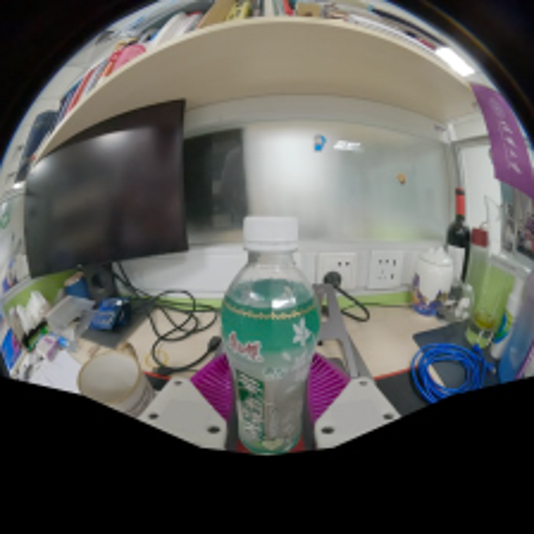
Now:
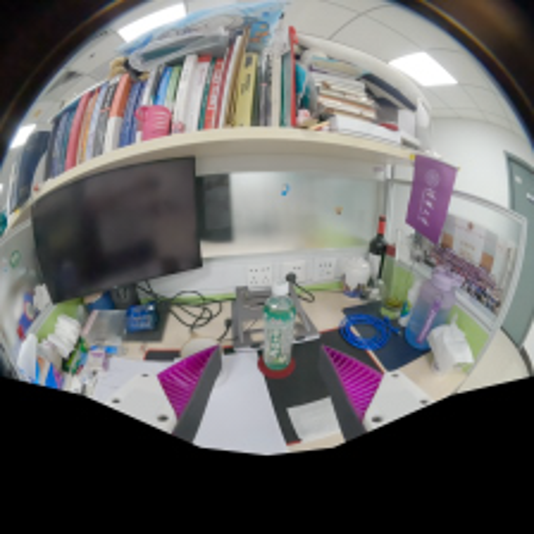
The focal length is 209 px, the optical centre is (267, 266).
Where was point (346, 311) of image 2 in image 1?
[419, 338]
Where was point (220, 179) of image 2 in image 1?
[224, 132]
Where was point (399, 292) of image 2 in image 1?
[490, 303]
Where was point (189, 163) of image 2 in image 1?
[176, 107]
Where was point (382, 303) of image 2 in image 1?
[470, 323]
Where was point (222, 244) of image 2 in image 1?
[227, 223]
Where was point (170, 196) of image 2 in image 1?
[149, 147]
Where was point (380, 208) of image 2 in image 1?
[452, 182]
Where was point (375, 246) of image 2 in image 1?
[455, 235]
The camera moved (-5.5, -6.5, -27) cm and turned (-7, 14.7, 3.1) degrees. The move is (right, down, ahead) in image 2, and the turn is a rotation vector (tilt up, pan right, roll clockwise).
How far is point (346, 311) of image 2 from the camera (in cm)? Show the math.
Match in image 1: (419, 338)
Lens distortion: too large to triangulate
Depth ≈ 63.1 cm
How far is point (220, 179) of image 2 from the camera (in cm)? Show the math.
Match in image 1: (224, 132)
Lens distortion: too large to triangulate
Depth ≈ 56.7 cm
